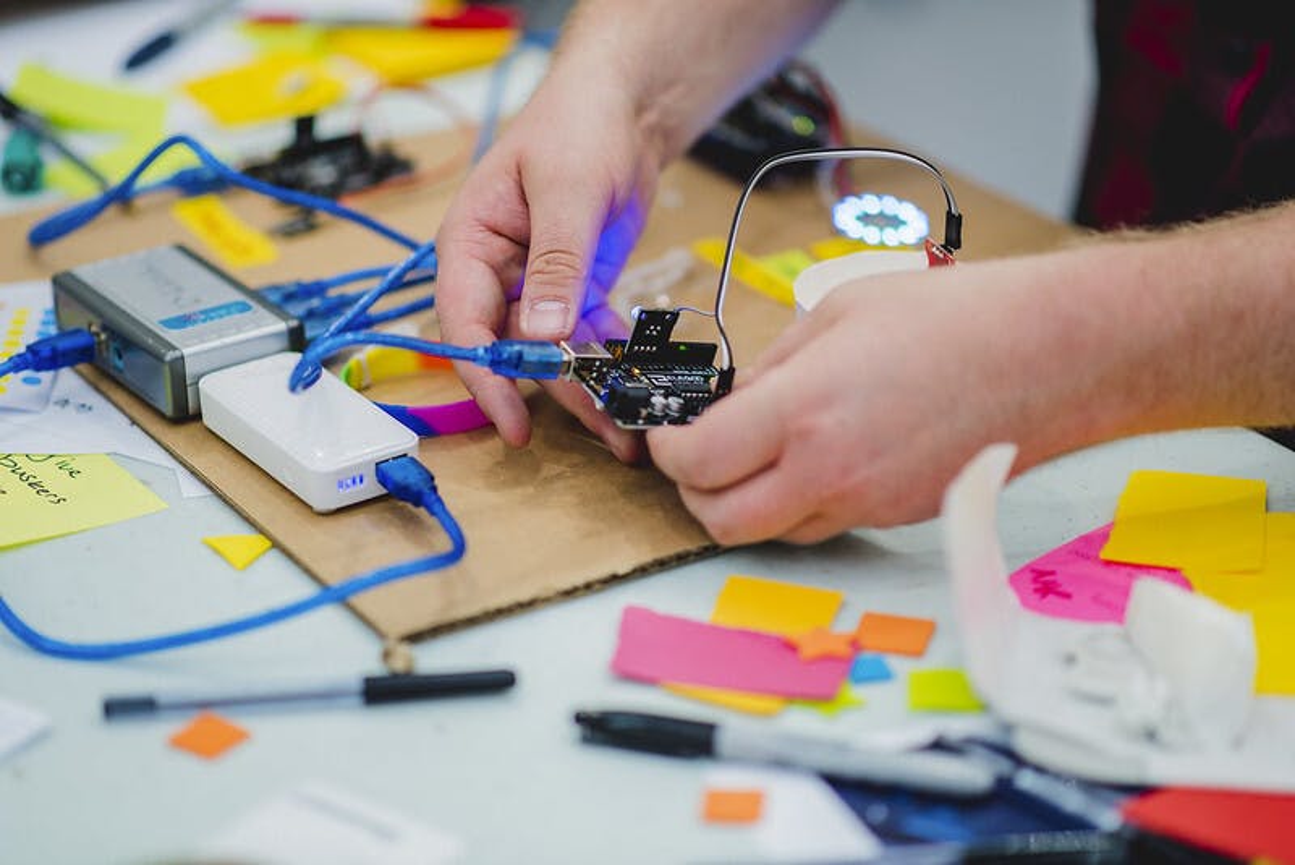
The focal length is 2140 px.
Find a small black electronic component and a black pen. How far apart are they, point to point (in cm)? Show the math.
Small black electronic component: pixel (329, 164), depth ~ 99.1 cm
Black pen: pixel (785, 750), depth ~ 65.3 cm
Offset in the image plane ~ 29.1 cm
Depth offset = 99.1 - 65.3 = 33.8 cm
Distance = sqrt(offset in the image plane**2 + depth offset**2) = sqrt(29.1**2 + 33.8**2) = 44.6 cm
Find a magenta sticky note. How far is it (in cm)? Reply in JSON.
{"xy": [719, 658], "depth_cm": 69.0}
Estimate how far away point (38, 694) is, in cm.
67.3
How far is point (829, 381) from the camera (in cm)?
70.1
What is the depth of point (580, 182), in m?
0.836
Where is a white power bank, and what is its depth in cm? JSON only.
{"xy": [303, 430], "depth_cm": 75.2}
